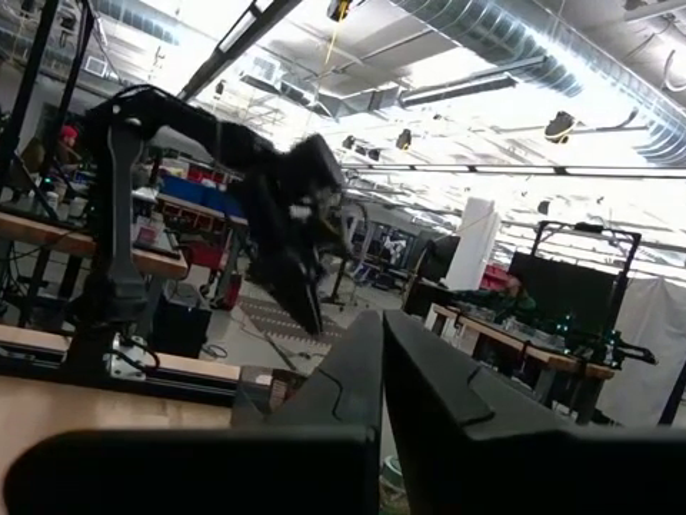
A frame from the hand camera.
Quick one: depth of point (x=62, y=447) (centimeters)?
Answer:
Around 3.4 centimeters.
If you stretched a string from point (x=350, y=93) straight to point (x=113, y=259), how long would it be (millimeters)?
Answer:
Around 5273 millimeters.
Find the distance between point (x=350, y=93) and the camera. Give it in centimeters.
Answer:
Around 551.9 centimeters.
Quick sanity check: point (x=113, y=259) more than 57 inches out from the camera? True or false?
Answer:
False.
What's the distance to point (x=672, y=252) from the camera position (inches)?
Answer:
Around 206.8 inches.
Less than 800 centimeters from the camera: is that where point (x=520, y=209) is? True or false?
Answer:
True.
